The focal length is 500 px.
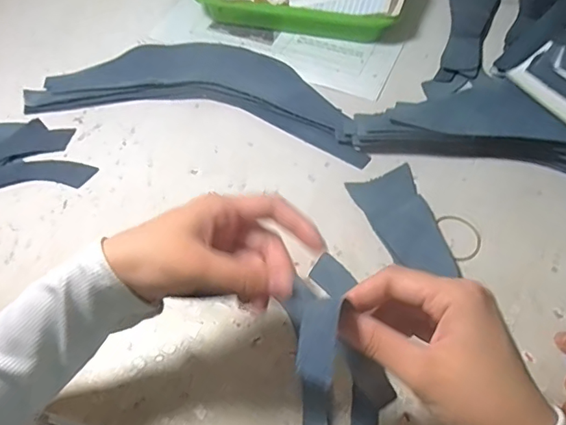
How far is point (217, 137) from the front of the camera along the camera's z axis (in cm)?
52.1

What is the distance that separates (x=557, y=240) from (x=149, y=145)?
15.58 inches

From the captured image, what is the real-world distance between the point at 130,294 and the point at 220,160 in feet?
0.791

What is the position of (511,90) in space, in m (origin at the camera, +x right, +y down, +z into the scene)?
(0.219, -0.117, 0.488)

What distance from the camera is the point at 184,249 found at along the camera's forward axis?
283mm

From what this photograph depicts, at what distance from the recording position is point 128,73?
1.854 ft

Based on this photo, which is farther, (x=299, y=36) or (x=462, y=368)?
(x=299, y=36)

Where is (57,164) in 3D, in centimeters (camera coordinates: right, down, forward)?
(-22.9, -4.8, 50.5)

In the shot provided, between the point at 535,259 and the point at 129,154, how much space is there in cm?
39.5

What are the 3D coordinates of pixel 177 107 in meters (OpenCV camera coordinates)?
(-0.115, -0.114, 0.543)

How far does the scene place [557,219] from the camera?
456mm

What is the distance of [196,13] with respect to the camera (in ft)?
2.104

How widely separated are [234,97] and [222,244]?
0.884ft

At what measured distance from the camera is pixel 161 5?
0.654 meters

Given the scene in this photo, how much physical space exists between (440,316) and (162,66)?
432 mm

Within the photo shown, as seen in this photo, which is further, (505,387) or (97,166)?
(97,166)

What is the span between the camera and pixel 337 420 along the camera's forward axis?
366 mm

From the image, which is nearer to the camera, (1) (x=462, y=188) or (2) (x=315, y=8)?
(1) (x=462, y=188)

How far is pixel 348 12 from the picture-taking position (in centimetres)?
58.1

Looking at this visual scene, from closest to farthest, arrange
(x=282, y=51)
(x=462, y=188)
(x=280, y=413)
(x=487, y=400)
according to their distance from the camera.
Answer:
(x=487, y=400) < (x=280, y=413) < (x=462, y=188) < (x=282, y=51)

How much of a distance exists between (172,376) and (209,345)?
0.036 m

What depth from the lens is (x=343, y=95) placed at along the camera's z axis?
1.794 feet

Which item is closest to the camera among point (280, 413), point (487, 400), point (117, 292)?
point (487, 400)
